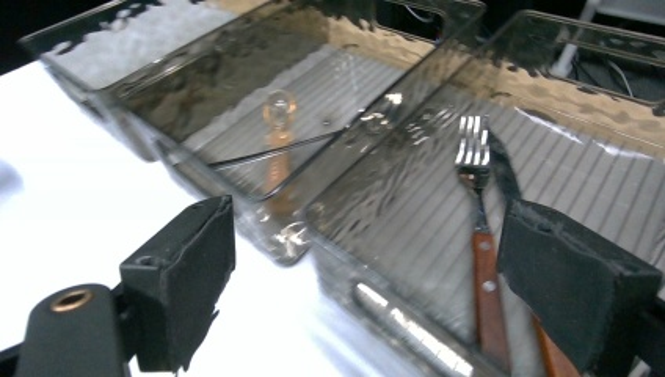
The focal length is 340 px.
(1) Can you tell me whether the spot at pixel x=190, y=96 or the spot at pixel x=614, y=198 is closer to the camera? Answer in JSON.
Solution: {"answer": "spot at pixel x=614, y=198"}
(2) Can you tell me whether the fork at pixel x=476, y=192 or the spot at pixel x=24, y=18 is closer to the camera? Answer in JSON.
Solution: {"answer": "fork at pixel x=476, y=192"}
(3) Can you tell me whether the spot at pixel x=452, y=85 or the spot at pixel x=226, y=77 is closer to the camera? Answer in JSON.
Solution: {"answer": "spot at pixel x=452, y=85"}
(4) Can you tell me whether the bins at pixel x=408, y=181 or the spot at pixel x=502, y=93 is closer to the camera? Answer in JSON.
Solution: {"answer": "bins at pixel x=408, y=181"}
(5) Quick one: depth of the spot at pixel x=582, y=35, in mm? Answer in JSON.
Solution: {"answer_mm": 256}
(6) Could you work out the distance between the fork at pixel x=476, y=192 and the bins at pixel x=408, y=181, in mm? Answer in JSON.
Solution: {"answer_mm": 50}
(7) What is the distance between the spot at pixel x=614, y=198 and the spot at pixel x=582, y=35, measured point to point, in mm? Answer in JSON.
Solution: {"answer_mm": 125}
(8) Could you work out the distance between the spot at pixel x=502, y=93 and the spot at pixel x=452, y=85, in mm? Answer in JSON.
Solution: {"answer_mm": 112}
